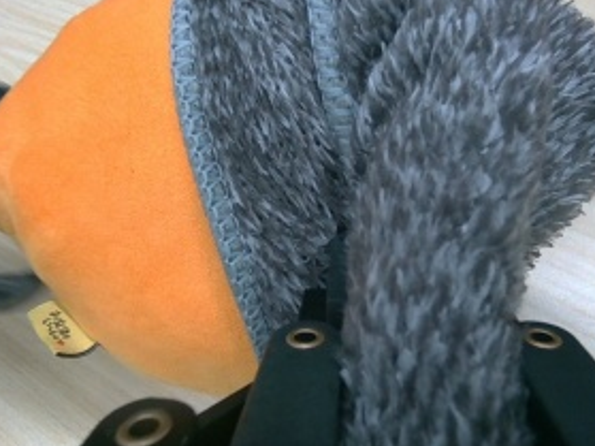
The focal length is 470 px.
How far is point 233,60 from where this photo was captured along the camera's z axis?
3.88 inches

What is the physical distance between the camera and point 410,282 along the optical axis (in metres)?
0.067

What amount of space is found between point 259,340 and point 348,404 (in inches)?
1.38

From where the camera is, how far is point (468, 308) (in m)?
0.064

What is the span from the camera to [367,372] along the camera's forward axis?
0.064m

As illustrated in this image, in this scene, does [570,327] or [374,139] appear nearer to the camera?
[374,139]

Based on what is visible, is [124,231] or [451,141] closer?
[451,141]

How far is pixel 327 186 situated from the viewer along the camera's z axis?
0.096 meters

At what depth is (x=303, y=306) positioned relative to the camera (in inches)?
3.61

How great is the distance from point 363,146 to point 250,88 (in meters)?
0.027

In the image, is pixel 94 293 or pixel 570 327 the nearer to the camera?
pixel 94 293

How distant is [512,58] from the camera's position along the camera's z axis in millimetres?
74

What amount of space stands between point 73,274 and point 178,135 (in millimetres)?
36

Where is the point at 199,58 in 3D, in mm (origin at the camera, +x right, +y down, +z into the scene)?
(-19, -33, 98)

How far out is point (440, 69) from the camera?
0.078 metres

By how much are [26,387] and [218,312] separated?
130 mm

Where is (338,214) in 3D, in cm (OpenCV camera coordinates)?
(0.9, -0.2, 9.8)

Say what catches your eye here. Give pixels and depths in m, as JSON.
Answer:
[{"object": "toy", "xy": [88, 193], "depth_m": 0.103}, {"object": "fuzzy grey cloth cap", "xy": [419, 139], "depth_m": 0.075}]
